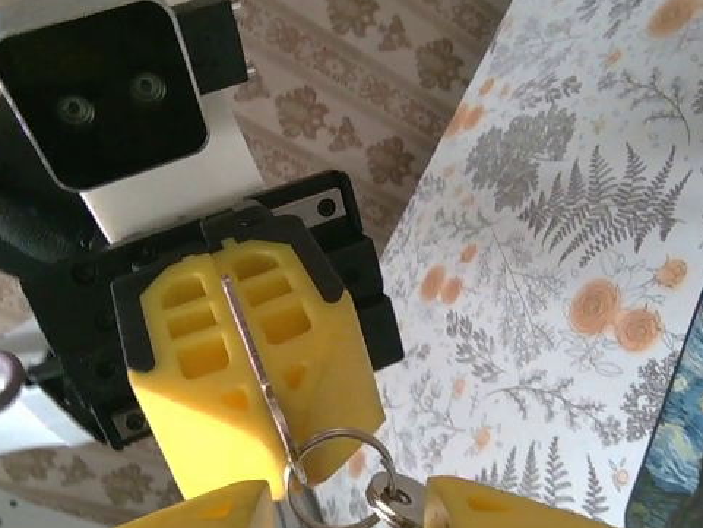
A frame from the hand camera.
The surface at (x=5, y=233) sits 21 centimeters from the camera.
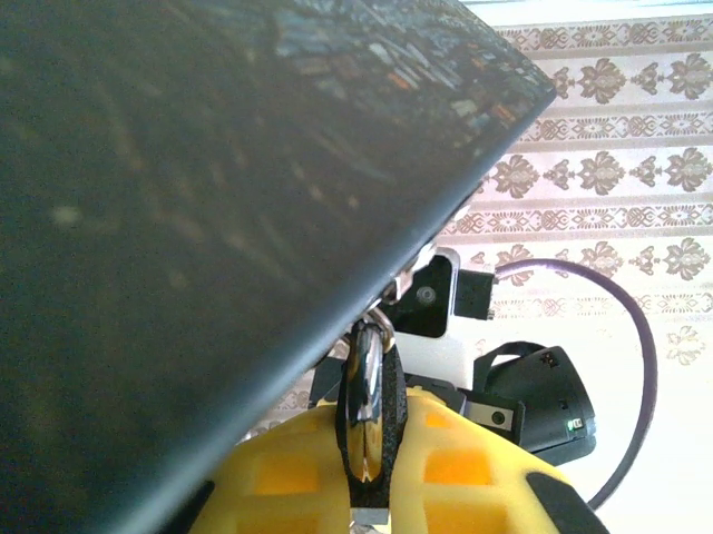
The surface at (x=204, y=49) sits 7 centimeters from the camera.
